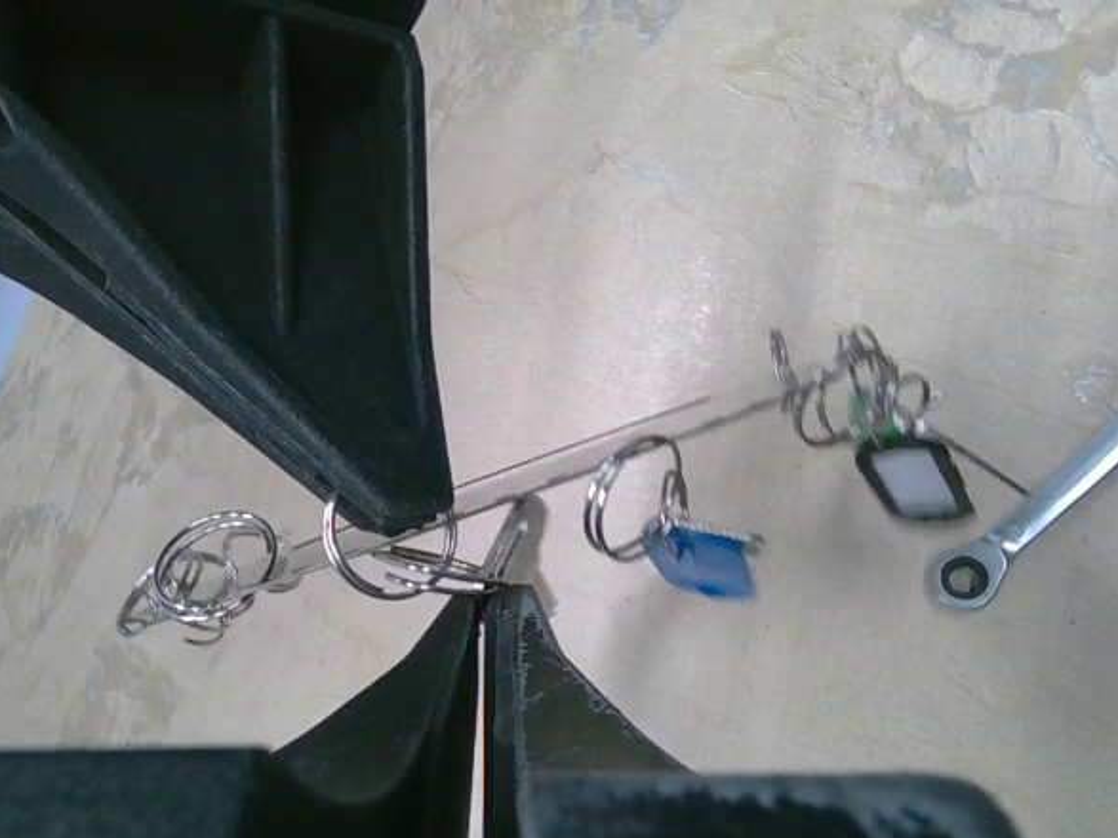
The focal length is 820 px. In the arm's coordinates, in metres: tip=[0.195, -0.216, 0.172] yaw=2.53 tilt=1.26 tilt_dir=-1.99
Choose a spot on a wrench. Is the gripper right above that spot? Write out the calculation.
Wrench: at (968, 570)
Going straight down, the gripper lands at: (749, 683)
Error right in the picture ≈ 0.073 m
Error up in the picture ≈ 0.030 m
Picture right, in the arm's axes = (cos(yaw), sin(yaw)) = (cos(2.53), sin(2.53)) = (-0.819, 0.574)
Picture up, in the arm's axes = (-sin(yaw), cos(yaw)) = (-0.574, -0.819)
Move = error right × picture right + error up × picture up = 0.073 × (-0.819, 0.574) + 0.030 × (-0.574, -0.819) = (-0.077, 0.017) m
Target = tip + move = (0.195, -0.216) + (-0.077, 0.017) = (0.118, -0.199) m
Length of the move = √((-0.077)² + 0.017²) = 0.079 m
Lined up (within 0.02 m)? 0.079 ≥ 0.02, so no
